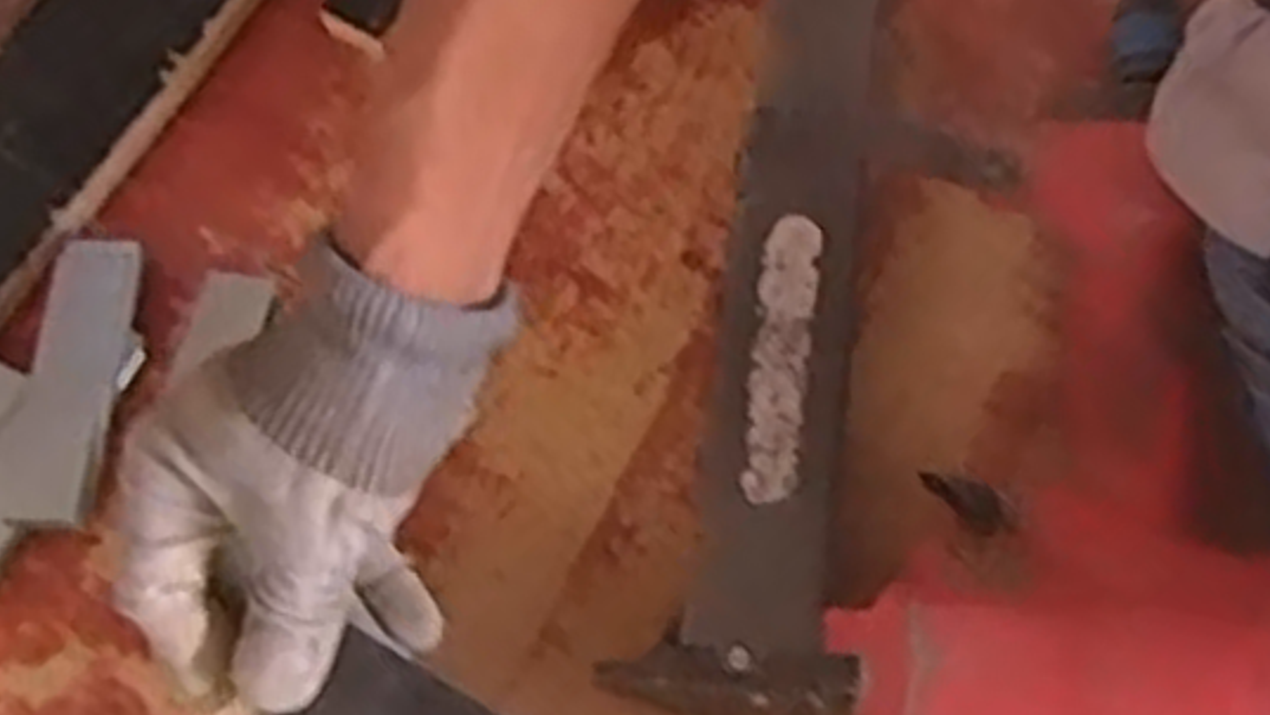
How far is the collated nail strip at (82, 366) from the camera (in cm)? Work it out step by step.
Edge pixels: (115, 238), (40, 527)
Physical size ≈ 10.6 cm
Size in pixels = √((115 − 40)² + (527 − 238)²) = 299 px
Focal length ≈ 1620 px
Depth = focal length × physical size ÷ size in pixels = 1620 × 10.6 ÷ 299 = 57.4 cm
